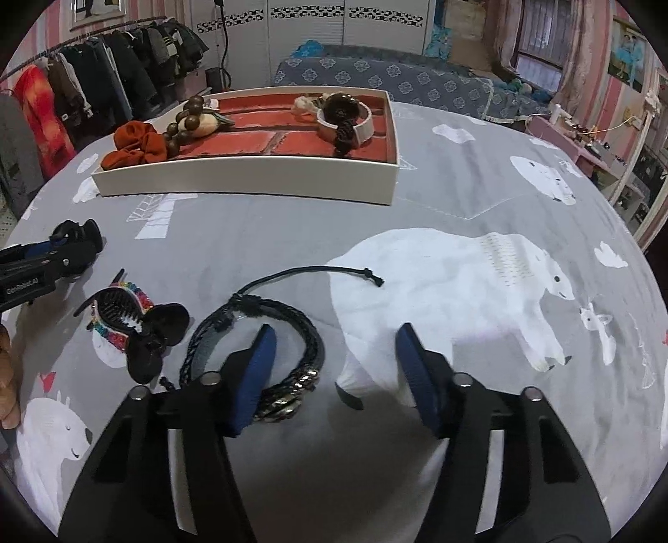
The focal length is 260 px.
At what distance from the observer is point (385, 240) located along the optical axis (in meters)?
0.162

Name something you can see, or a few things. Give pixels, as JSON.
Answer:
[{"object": "white bangle", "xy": [365, 130]}, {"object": "braided black cord bracelet", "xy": [311, 338]}]

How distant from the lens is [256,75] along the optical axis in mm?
2546

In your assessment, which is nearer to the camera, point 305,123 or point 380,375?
point 380,375

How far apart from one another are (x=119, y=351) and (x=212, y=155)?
0.211 meters

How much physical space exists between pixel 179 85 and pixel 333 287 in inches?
113.88

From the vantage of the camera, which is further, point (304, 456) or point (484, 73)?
point (484, 73)

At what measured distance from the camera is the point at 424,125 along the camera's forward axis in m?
0.297

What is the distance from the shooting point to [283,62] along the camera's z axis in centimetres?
106.0

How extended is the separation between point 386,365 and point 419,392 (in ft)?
0.102

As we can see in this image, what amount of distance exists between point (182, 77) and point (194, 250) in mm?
2793

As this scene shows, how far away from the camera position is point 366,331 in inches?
4.87

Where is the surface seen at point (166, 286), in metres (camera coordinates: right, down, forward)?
(-0.105, 0.013, 0.138)

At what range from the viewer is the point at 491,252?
15.4 centimetres

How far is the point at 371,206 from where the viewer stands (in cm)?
18.4

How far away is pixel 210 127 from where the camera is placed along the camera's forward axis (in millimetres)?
258

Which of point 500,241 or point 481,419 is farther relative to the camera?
point 500,241

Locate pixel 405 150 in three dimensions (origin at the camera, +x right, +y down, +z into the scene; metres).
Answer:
(0.075, -0.120, 0.243)
